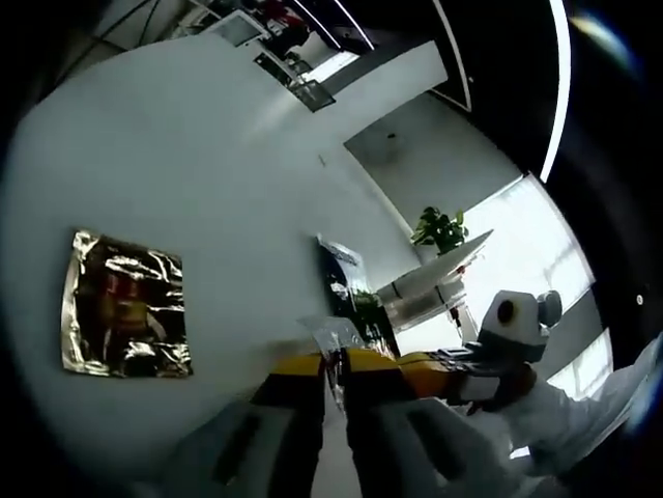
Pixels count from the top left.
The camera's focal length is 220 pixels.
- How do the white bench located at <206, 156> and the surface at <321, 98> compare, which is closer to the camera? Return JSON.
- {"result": "white bench located at <206, 156>"}
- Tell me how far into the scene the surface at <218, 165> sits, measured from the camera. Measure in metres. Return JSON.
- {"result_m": 0.160}
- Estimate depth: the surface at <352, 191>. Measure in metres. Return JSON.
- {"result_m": 0.551}
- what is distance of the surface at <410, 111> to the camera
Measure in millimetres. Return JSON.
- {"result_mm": 3107}
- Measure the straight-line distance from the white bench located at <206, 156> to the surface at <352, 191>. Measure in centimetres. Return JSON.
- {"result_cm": 43.4}
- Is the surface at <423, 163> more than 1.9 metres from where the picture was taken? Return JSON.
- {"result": true}
